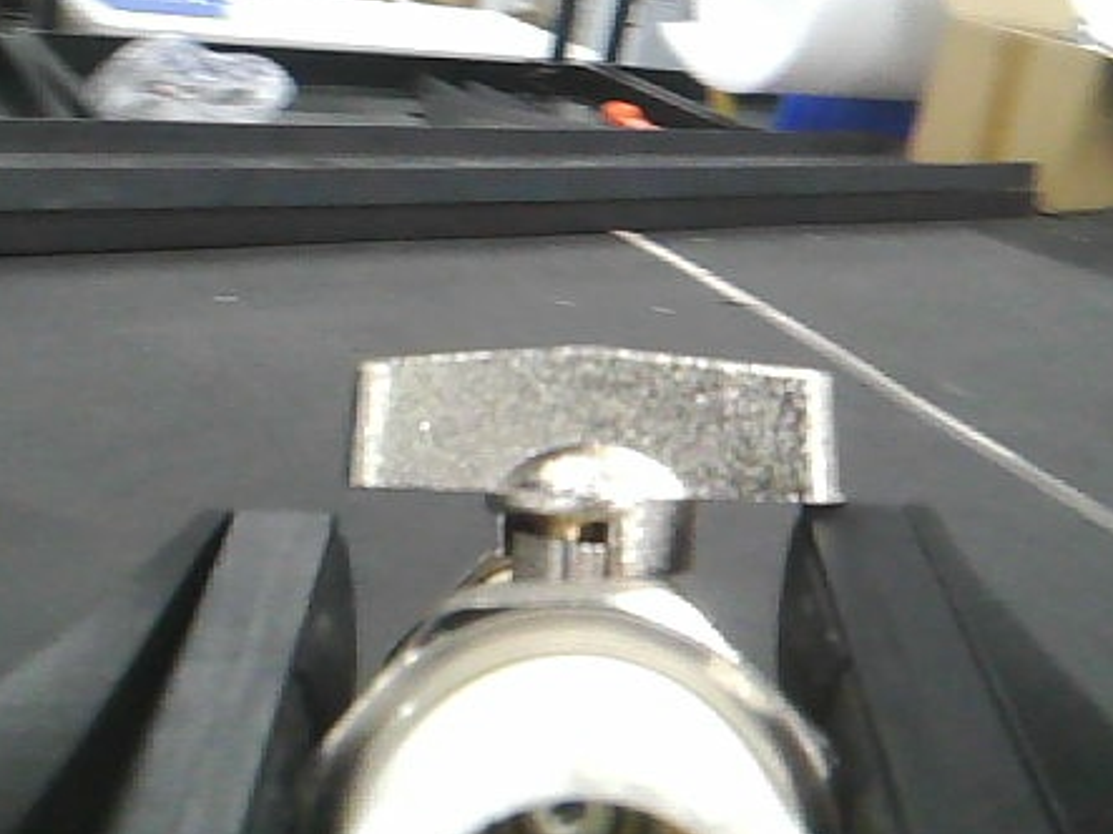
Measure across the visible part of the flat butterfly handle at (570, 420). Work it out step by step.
Actual size ~ 4.8 cm
Endpoints: (356, 414), (833, 428)
Apparent size = sqrt((833 - 356)**2 + (428 - 414)**2) = 477 px
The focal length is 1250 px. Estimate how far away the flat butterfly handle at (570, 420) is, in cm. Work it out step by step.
Depth = focal length * actual size / apparent size = 1250 * 4.8 / 477 = 12.6 cm
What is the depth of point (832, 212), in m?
1.58
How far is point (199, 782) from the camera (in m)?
0.08
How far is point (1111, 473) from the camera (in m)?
0.96
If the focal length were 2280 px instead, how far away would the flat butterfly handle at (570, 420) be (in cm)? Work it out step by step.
Depth = focal length * actual size / apparent size = 2280 * 4.8 / 477 = 22.9 cm
